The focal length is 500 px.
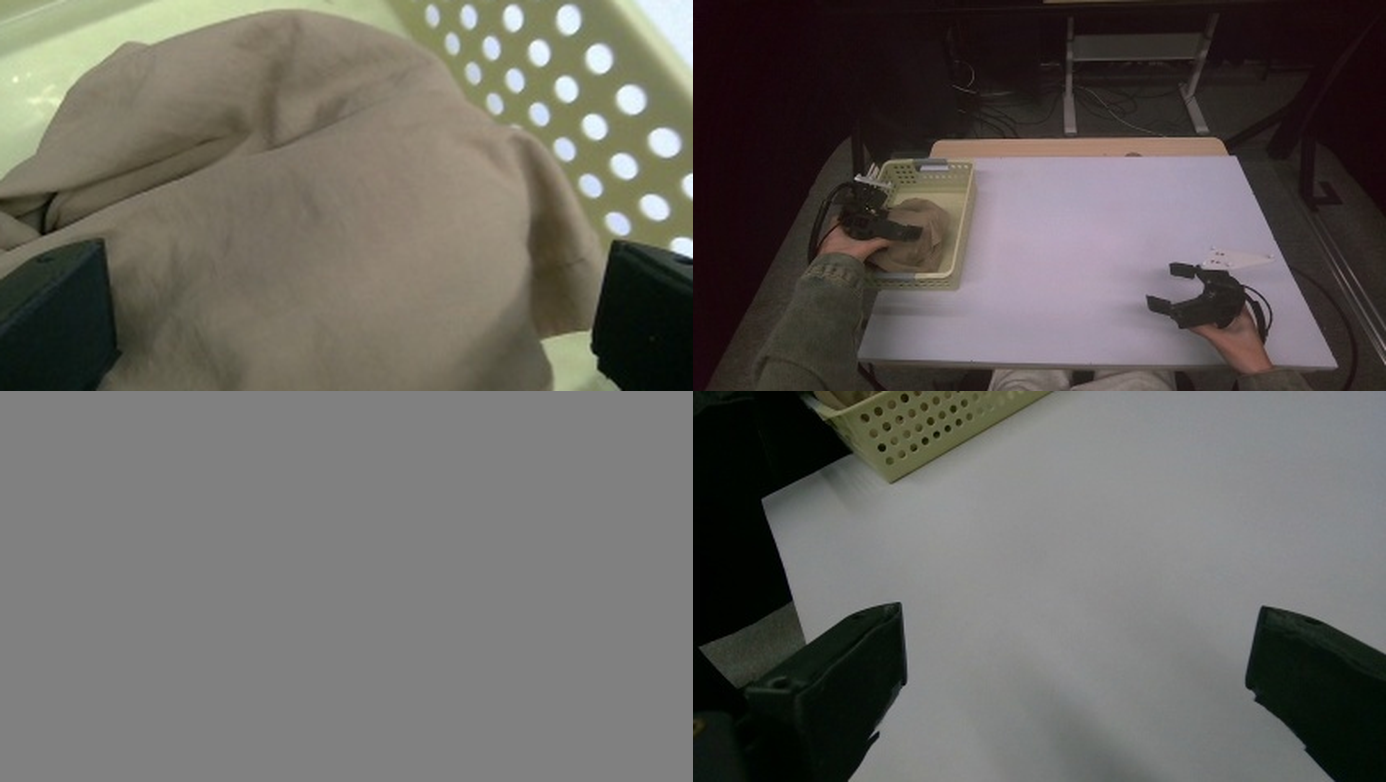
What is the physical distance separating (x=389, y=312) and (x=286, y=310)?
17mm

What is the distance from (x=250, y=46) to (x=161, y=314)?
70 millimetres

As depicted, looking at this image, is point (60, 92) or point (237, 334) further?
point (60, 92)

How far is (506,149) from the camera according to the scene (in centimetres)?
10.2

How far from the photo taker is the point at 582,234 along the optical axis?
112 millimetres

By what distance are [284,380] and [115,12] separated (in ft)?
0.643

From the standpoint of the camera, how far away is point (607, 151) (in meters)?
0.165

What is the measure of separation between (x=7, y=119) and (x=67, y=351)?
16.2 centimetres

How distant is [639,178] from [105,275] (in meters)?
0.153

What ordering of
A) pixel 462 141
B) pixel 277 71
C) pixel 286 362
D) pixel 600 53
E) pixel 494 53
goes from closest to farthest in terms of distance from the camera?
pixel 286 362 → pixel 462 141 → pixel 277 71 → pixel 600 53 → pixel 494 53

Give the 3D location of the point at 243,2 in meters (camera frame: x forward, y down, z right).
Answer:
(0.223, -0.086, -0.047)

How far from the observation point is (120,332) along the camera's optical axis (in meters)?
0.085

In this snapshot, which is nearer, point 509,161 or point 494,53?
point 509,161

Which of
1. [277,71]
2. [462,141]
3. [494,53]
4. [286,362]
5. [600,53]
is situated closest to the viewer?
[286,362]

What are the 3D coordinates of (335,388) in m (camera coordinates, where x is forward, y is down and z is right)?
(0.077, 0.031, -0.002)

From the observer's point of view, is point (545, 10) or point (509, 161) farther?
point (545, 10)

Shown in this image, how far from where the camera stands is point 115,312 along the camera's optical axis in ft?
0.283

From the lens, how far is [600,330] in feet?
0.296

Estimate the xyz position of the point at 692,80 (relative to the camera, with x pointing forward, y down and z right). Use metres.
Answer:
(0.138, -0.030, 0.090)

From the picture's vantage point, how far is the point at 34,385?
0.199ft

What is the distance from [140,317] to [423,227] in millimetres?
53

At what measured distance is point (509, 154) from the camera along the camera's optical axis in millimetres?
103

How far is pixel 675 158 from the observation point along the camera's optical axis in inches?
5.75
